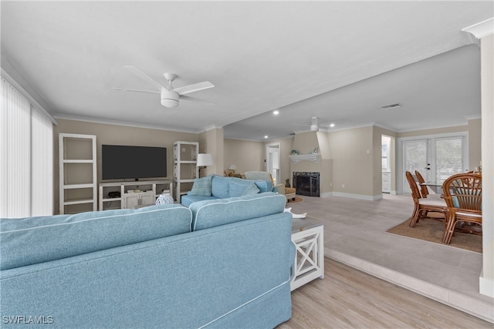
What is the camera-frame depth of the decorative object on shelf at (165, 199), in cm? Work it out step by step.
Edge pixels: (155, 201), (173, 200)
Physical size across the view: about 30.3 cm
Size in the image = sqrt((173 - 155)^2 + (201 - 200)^2) = 18 px
Focal length: about 210 px
Depth = focal length * physical size / size in the image = 210 * 30.3 / 18 = 353.5 cm
